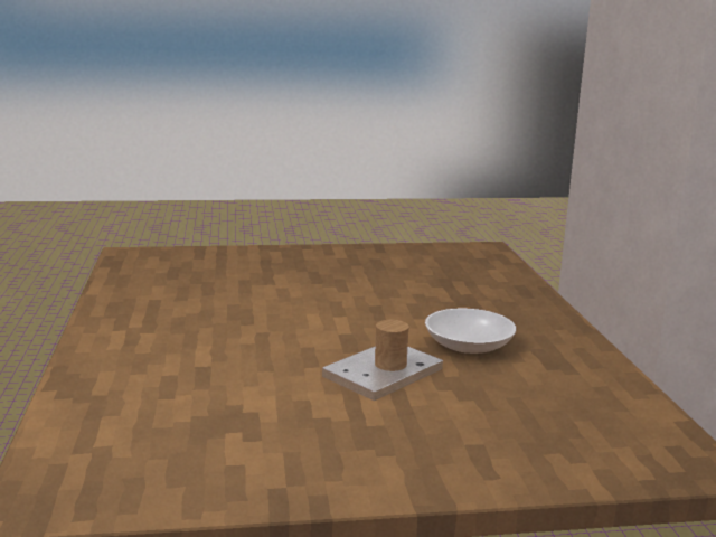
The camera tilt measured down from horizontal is 18 degrees.
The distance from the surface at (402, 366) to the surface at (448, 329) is 16.3 cm.
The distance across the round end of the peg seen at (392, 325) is 4.1 cm.
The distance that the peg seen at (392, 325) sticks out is 5.3 cm.
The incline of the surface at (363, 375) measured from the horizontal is 1 degree.
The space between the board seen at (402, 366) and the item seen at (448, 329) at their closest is 3.1 cm.
